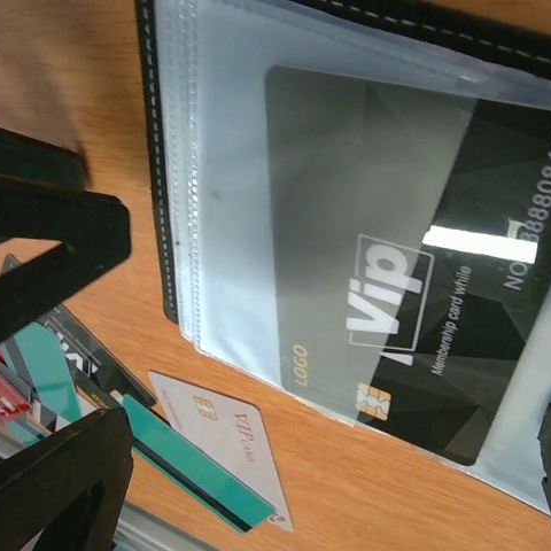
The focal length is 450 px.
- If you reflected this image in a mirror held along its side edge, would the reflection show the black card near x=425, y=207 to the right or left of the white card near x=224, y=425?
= left
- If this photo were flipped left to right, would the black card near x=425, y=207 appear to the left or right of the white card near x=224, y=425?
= left
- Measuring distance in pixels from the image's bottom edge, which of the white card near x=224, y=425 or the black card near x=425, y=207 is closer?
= the white card
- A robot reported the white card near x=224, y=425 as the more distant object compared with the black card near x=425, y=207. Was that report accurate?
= yes
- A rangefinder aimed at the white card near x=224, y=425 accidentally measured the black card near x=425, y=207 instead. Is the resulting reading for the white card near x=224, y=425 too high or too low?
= too low
